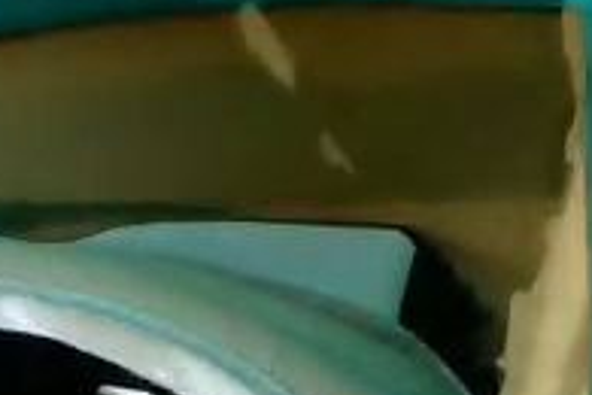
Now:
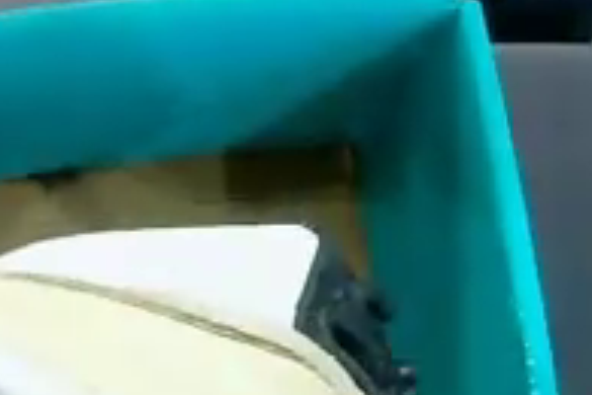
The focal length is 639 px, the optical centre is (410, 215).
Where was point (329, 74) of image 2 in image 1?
out of view
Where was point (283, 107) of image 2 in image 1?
out of view
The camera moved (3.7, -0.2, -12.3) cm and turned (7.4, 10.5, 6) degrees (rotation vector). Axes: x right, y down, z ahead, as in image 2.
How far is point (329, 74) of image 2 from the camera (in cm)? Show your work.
In image 1: out of view, so can't triangulate
Depth: about 21.1 cm
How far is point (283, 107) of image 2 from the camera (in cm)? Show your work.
In image 1: out of view, so can't triangulate
Depth: about 23.6 cm
